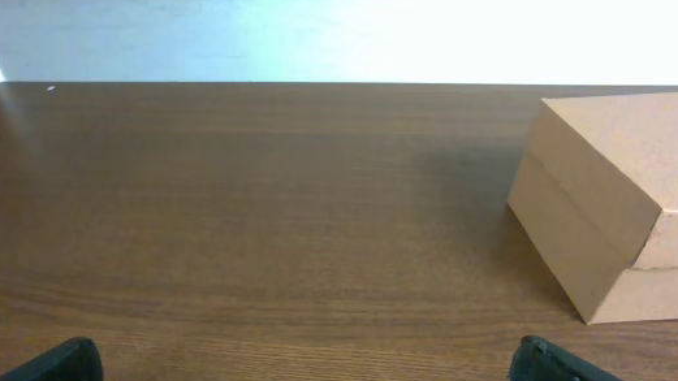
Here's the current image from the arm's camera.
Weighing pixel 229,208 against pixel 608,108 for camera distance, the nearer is pixel 608,108.
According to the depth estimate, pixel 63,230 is 35.6 cm from the camera.
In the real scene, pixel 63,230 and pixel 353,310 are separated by 26.6 cm, point to point.
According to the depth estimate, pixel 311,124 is 51.2 cm from the camera.
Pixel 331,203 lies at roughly 38.7 cm from the camera.
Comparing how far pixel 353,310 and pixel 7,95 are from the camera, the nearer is pixel 353,310.
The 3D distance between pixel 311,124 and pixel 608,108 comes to 30.2 cm.
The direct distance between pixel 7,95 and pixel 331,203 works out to 54.9 cm.
